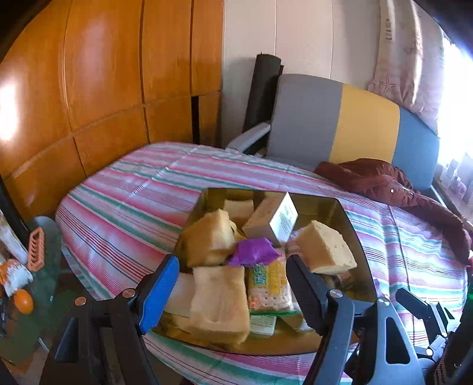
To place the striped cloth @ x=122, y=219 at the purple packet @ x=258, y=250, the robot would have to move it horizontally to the right in the image.
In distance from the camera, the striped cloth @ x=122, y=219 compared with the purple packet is farther.
